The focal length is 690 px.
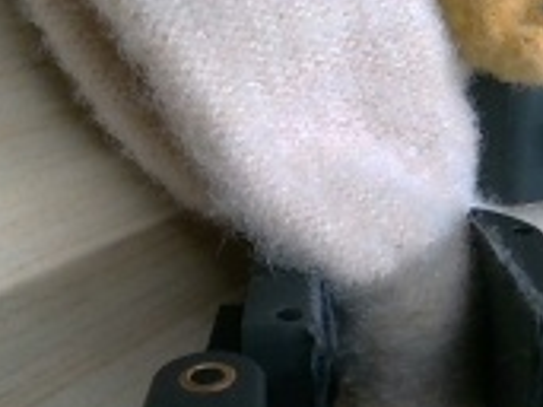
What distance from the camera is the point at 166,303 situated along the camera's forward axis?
0.341 ft

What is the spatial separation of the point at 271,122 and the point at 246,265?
0.023 meters

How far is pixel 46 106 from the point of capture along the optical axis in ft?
0.323

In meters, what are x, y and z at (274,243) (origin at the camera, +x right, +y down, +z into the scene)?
(0.001, 0.005, 0.087)

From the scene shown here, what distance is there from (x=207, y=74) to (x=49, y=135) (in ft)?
0.102

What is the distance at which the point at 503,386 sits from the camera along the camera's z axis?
8.3 cm

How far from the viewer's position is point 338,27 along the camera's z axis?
0.085 metres

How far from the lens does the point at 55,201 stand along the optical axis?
0.321 ft

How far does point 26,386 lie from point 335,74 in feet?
0.180

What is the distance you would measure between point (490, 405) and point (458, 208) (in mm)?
27

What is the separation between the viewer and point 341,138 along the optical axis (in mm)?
87

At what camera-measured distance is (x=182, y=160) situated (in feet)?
0.283

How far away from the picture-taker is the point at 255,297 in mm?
81

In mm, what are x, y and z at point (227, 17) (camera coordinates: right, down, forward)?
(-5, -21, 81)

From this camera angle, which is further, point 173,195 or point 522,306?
point 173,195

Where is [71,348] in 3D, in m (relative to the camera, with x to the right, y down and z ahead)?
(-0.026, 0.019, 0.093)

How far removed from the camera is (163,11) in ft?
0.260

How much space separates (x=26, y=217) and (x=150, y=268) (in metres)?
0.019

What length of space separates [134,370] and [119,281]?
0.042ft
